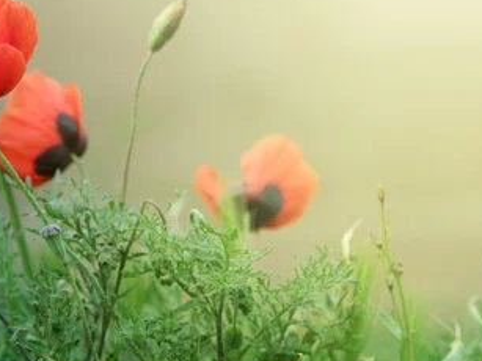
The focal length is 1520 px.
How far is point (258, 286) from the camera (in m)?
0.535
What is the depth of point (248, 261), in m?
0.523
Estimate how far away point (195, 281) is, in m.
0.527
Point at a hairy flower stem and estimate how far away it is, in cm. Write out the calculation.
Location: (134, 124)
Endpoints: (123, 201), (146, 52)
Apparent span = √((146 − 123)² + (201 − 52)²) = 151 px
Real span ≈ 5.9 cm
Distance = focal length × real span ÷ apparent span = 1520 × 5.9 ÷ 151 = 59.4 cm
